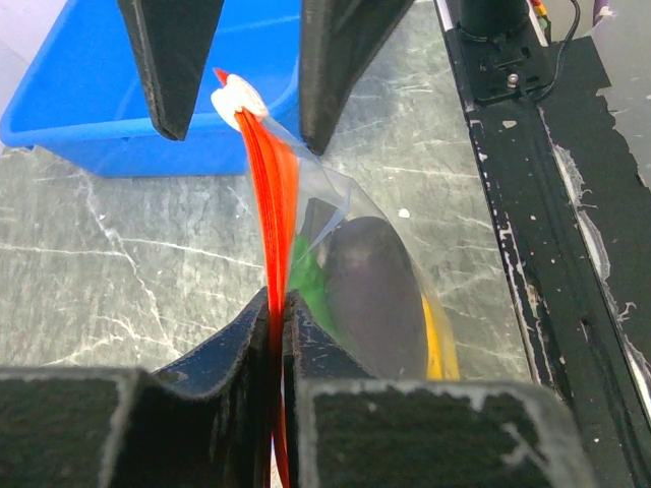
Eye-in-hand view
Operator: How far off is the point at [108, 85] from whoever took this picture, in millimeters? Format: JSON
Robot: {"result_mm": 594}
Operator: Measure how far the point at [125, 132] and the point at [79, 132] are from each other. [millimeters] Format: JSON
Robot: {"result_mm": 64}
Operator: What's the z-distance of the point at [79, 132] from the camera, in millimeters? Format: JSON
Robot: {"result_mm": 429}
Operator: Straight-line distance, the point at [347, 71] to the point at [131, 278], in millimeters? Format: JSON
Robot: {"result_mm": 429}
Operator: Depth order question: does the point at [557, 283] come after the point at [347, 71] going away from the camera? Format: JSON
Robot: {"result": true}
Operator: the depth at the point at [131, 278], in millimeters? Format: JSON
Robot: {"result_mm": 490}
